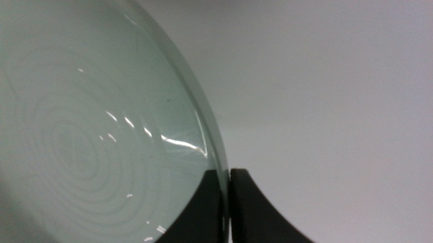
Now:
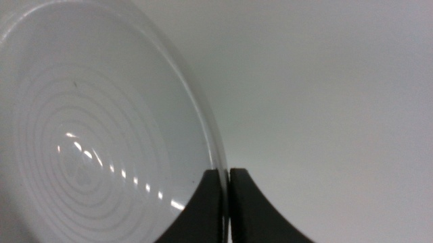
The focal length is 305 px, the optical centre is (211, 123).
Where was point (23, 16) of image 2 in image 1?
out of view
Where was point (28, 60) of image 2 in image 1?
out of view
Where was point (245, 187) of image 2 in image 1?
on the gripper
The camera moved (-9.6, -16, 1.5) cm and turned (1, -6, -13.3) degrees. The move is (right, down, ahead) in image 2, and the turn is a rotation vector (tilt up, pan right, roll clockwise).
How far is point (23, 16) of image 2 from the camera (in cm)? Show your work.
Same point in image 1: out of view, so can't triangulate
Depth ≈ 15.1 cm
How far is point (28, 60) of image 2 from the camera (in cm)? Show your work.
Same point in image 1: out of view, so can't triangulate
Depth ≈ 15.6 cm
